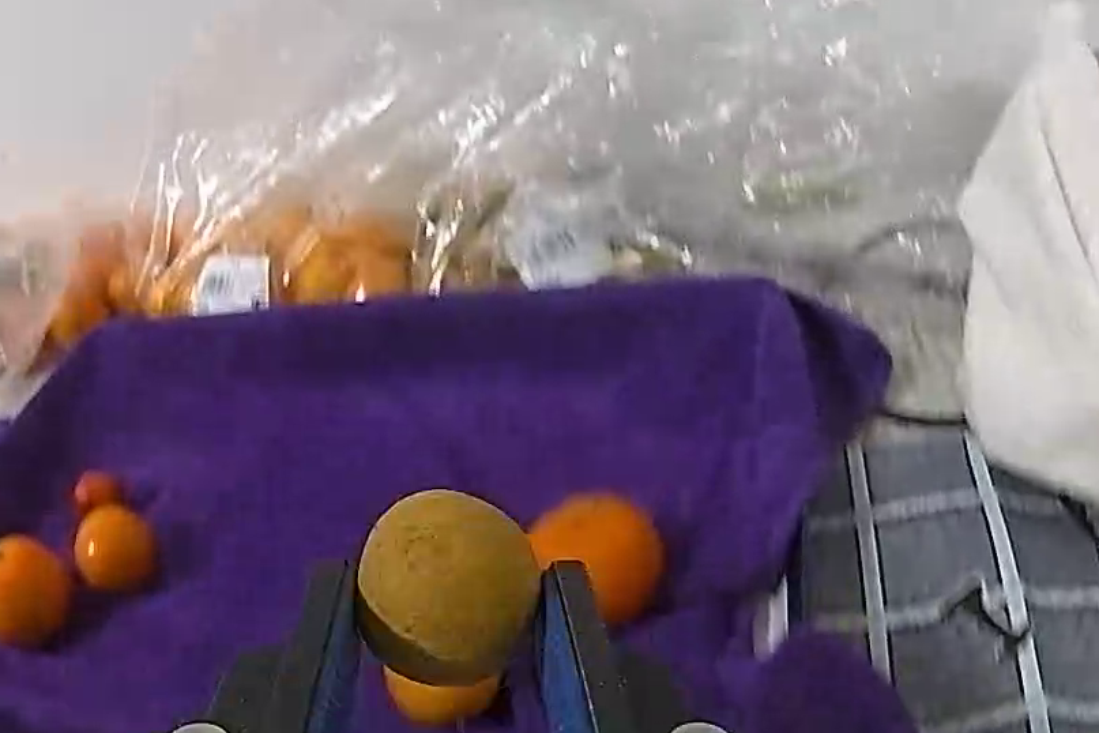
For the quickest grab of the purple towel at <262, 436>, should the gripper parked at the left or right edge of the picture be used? Left
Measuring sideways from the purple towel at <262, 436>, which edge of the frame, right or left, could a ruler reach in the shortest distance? Left
